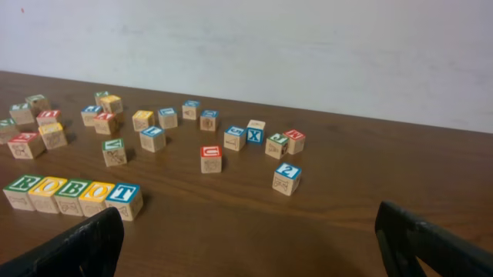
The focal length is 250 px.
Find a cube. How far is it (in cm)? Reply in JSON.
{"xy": [288, 172], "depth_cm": 34.5}
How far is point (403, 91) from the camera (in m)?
0.552
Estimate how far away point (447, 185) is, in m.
0.386
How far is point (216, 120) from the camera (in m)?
0.481
